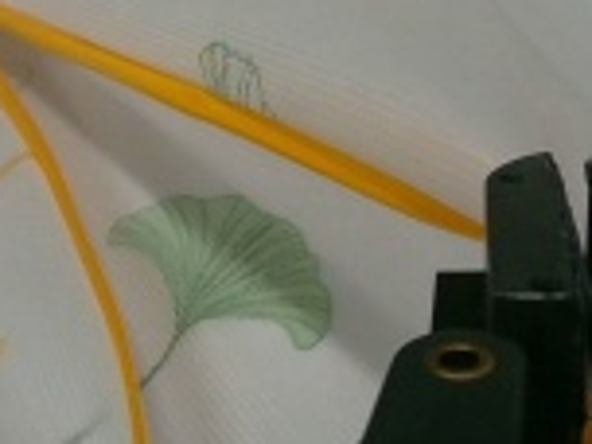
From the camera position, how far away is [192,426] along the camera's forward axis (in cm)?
16.3

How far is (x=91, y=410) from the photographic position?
170 mm

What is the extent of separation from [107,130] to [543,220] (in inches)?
5.64

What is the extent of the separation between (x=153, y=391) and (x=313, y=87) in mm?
79

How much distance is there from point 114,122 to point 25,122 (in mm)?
22

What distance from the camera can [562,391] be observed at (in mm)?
76

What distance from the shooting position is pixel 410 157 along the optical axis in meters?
0.186

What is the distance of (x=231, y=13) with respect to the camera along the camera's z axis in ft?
0.745

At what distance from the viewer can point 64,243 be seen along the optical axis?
0.639 feet

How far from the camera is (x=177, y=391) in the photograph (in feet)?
0.551

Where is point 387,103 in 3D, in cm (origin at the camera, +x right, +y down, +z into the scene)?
(2.2, -2.8, 19.7)

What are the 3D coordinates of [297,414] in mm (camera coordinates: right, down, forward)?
(1, 35, 159)

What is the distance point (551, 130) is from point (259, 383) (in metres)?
0.083

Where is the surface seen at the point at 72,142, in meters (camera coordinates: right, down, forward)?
(-0.050, -0.019, 0.212)

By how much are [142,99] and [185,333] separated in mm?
67

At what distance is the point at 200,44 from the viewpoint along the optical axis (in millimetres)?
220

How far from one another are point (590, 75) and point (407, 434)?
0.151 metres

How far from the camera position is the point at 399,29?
8.37 inches
